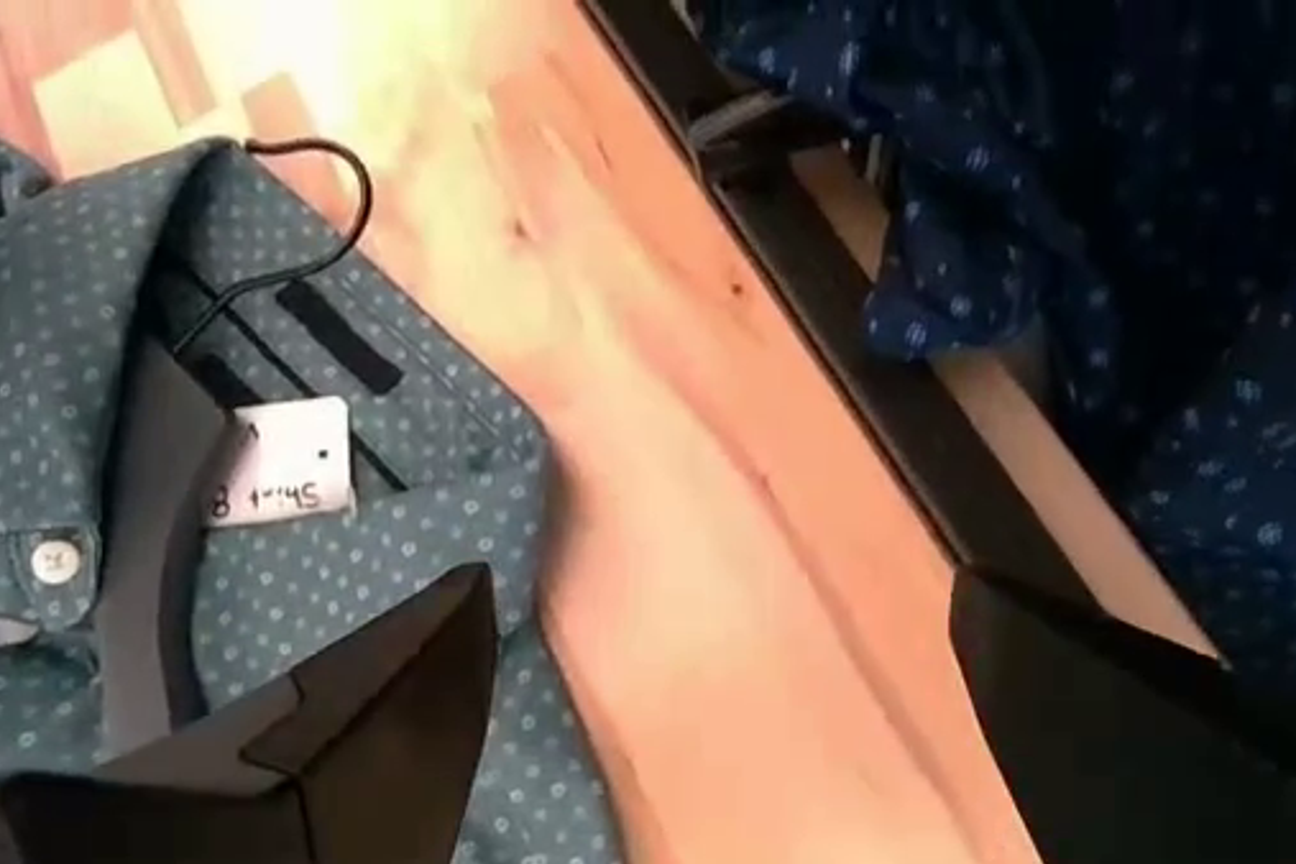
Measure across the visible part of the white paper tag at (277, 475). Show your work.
Real span ~ 3.6 cm
Edges: (268, 404), (283, 520)
Apparent span = sqrt((283 - 268)**2 + (520 - 404)**2) = 117 px
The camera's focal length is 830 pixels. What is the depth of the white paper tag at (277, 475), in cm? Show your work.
Distance = focal length * real span / apparent span = 830 * 3.6 / 117 = 25.5 cm
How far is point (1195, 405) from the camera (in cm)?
18.2
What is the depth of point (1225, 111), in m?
0.168
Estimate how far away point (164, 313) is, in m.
0.257
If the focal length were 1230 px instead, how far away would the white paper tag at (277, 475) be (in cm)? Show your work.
Distance = focal length * real span / apparent span = 1230 * 3.6 / 117 = 37.8 cm
